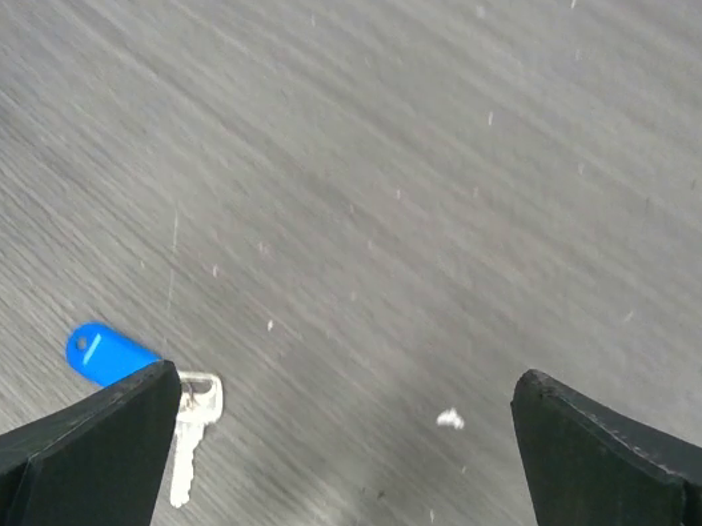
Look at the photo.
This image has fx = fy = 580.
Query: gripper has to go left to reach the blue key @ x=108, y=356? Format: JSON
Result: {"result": true}
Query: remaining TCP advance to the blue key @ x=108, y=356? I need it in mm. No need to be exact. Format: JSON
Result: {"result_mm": 59}
